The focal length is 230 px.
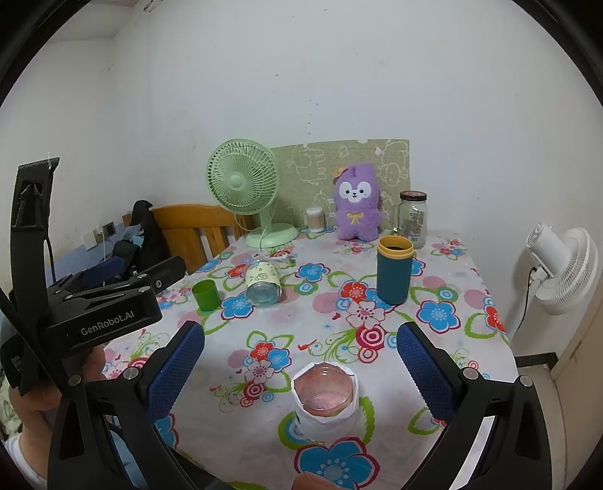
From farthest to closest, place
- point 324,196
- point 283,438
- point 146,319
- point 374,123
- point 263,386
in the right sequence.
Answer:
point 324,196 → point 374,123 → point 263,386 → point 283,438 → point 146,319

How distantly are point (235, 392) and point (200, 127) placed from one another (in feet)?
2.963

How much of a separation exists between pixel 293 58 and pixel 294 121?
0.233 metres

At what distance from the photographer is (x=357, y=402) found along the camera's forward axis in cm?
17.6

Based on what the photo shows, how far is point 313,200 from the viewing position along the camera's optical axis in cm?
75.2

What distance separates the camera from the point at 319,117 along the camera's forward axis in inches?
24.39

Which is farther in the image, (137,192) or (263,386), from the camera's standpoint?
(137,192)

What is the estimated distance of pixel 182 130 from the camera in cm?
78.5

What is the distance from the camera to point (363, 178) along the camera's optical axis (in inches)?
24.26

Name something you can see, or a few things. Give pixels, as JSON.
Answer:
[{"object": "paper-wrapped glass cup", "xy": [325, 401]}]

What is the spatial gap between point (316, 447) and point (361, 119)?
0.744 meters

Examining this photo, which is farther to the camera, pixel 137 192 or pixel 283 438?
pixel 137 192

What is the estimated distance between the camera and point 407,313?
1.159 ft

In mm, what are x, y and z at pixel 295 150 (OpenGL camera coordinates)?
(-15, 345, -695)

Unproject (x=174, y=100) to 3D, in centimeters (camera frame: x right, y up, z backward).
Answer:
(-54.7, 68.3, -72.7)

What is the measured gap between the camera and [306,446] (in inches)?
7.32

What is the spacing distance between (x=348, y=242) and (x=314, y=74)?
538mm

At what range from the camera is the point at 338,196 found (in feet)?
2.121
